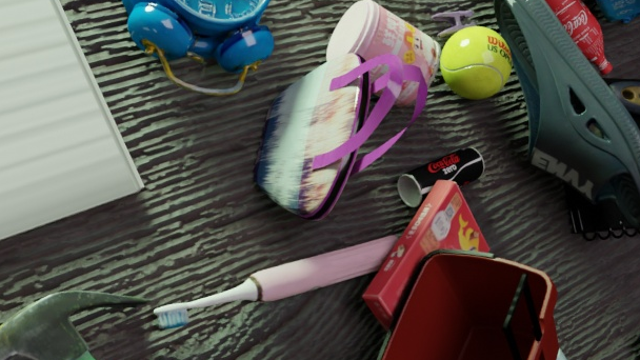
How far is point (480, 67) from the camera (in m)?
0.849
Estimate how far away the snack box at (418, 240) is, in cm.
81.6
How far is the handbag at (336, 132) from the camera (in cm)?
72.6
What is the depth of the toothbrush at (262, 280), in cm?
75.5
